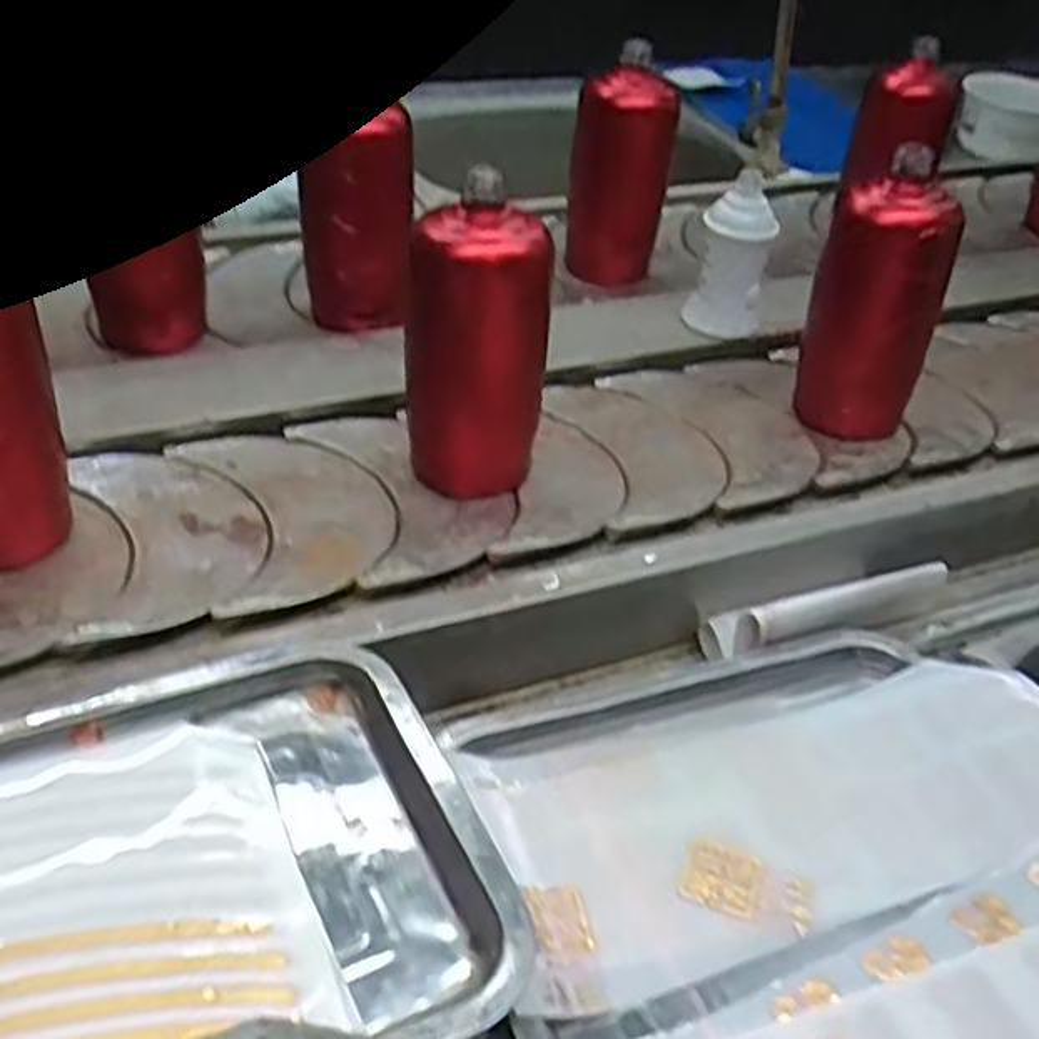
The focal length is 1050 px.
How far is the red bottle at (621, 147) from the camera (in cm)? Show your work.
Opposite edges: (641, 38), (599, 286)
True size ≈ 21.4 cm
Size in the image = sqrt((641 - 599)^2 + (286 - 38)^2) = 252 px
Depth = focal length * true size / size in the image = 1050 * 21.4 / 252 = 89.2 cm
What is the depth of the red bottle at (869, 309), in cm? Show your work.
Opposite edges: (920, 143), (835, 438)
True size ≈ 20.7 cm
Size in the image = sqrt((920 - 835)^2 + (438 - 143)^2) = 307 px
Depth = focal length * true size / size in the image = 1050 * 20.7 / 307 = 70.8 cm
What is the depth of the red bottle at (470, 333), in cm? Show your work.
Opposite edges: (485, 163), (464, 500)
True size ≈ 19.9 cm
Size in the image = sqrt((485 - 464)^2 + (500 - 163)^2) = 338 px
Depth = focal length * true size / size in the image = 1050 * 19.9 / 338 = 61.8 cm
